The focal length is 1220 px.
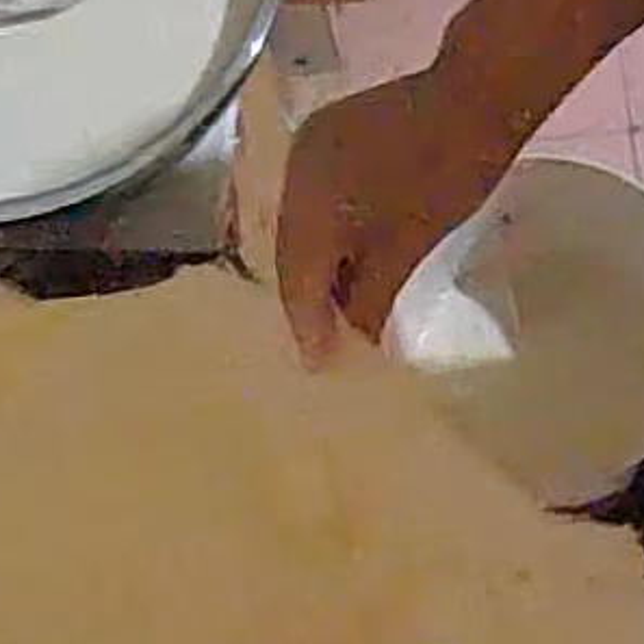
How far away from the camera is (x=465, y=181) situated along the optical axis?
0.508m

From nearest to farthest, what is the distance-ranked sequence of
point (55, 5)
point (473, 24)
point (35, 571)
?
point (473, 24) → point (35, 571) → point (55, 5)

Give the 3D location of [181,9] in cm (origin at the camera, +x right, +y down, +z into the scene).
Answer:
(-10.1, -22.5, 87.8)

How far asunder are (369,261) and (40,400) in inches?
7.80

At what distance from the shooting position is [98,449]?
620mm

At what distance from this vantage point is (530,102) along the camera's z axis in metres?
0.497

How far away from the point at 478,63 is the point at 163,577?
29.2 centimetres

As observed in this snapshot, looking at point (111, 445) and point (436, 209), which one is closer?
point (436, 209)

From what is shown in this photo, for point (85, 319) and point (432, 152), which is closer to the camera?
point (432, 152)

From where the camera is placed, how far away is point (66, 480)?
0.616 m

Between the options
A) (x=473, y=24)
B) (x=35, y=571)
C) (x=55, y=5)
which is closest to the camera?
(x=473, y=24)

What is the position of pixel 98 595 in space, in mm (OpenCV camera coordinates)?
(-105, 130, 606)

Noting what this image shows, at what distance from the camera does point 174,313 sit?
626mm

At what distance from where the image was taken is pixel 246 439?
62.5 centimetres

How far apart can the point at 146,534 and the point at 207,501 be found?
0.107ft

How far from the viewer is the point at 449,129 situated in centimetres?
50.5

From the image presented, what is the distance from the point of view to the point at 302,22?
4.542ft

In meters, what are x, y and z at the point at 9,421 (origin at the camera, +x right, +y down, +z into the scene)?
(-0.150, 0.047, 0.614)

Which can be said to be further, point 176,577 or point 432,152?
point 176,577

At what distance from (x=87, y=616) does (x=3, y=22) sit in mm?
433

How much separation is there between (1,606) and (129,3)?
0.446 m

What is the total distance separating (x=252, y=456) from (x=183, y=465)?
0.034m

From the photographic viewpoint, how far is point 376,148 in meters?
0.507
